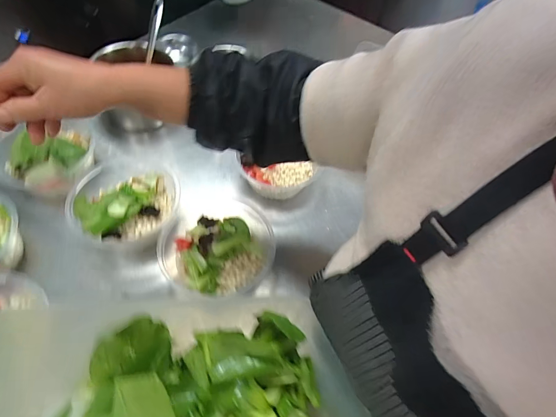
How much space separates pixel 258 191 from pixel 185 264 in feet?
0.658

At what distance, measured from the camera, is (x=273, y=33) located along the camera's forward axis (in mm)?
1116

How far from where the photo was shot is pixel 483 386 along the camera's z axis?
19.6cm

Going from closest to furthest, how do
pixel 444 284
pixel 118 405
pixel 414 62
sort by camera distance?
pixel 444 284
pixel 414 62
pixel 118 405

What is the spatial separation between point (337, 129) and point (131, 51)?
1.919 feet

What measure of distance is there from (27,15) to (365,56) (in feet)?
4.758

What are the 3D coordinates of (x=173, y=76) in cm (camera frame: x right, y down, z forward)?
(-10.6, -13.4, 33.5)

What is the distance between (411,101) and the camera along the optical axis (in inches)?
9.14

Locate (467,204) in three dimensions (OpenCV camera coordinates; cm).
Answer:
(12.1, -0.3, 21.0)

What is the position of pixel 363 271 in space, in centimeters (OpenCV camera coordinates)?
(7.0, 5.2, 27.0)

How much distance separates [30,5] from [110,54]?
0.848 meters

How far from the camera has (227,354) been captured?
0.338 m

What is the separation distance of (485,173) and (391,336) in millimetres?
130

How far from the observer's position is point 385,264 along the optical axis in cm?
25.1

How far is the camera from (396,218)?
0.805 ft

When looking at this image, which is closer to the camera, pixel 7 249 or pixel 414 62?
pixel 414 62

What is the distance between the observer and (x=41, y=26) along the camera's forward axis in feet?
4.080

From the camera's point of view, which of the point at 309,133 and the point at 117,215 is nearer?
the point at 309,133

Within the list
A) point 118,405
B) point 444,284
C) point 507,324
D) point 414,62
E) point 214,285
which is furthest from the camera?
point 214,285

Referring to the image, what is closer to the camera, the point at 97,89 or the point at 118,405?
the point at 118,405

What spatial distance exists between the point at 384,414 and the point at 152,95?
0.347m

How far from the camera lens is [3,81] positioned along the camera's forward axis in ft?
0.956

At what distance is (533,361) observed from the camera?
0.176m
